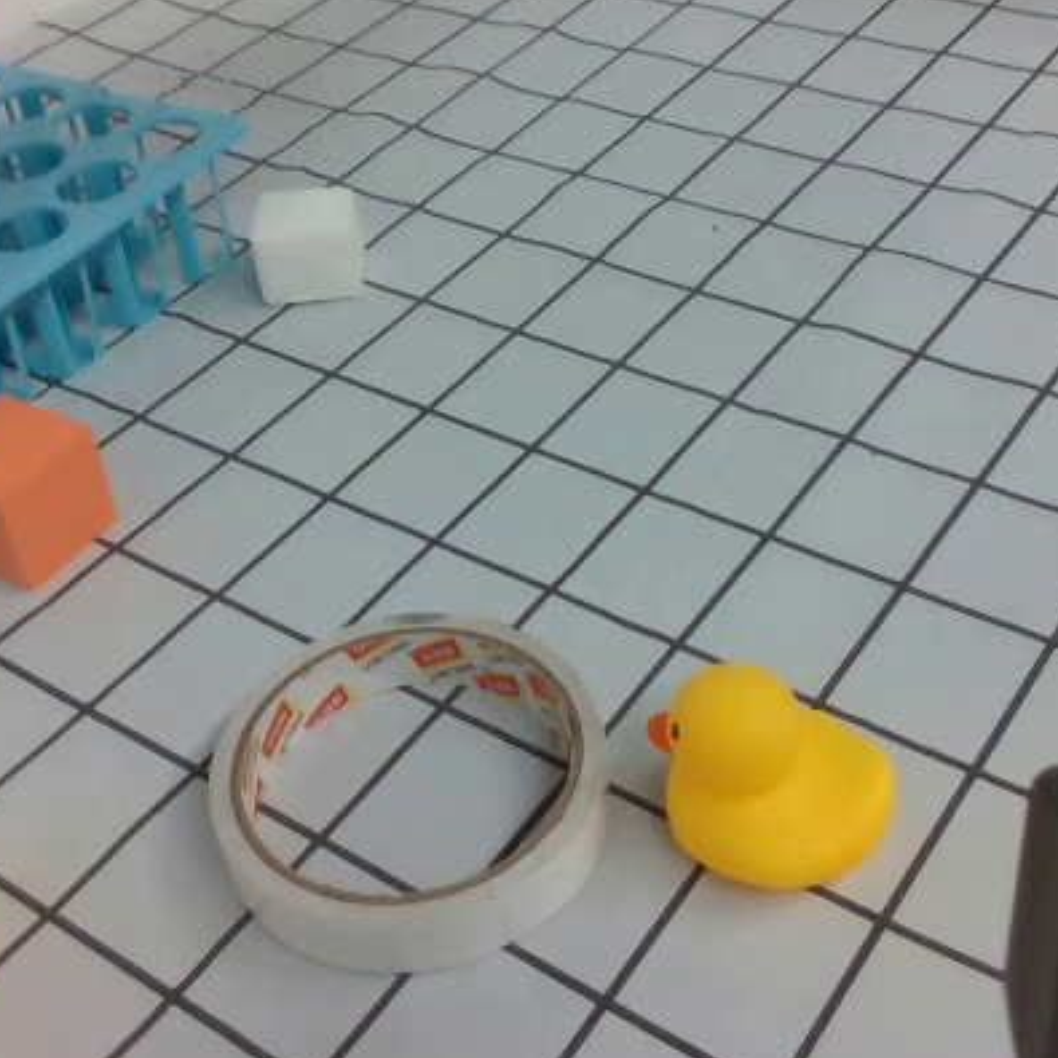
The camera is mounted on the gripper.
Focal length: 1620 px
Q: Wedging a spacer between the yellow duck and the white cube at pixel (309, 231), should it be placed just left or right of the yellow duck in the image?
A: Left.
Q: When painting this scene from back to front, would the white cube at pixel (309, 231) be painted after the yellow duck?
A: No.
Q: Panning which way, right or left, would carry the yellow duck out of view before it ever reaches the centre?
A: Left.
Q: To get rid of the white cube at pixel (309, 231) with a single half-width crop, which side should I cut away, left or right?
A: Left.
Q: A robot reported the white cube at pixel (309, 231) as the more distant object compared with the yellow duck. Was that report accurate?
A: Yes.
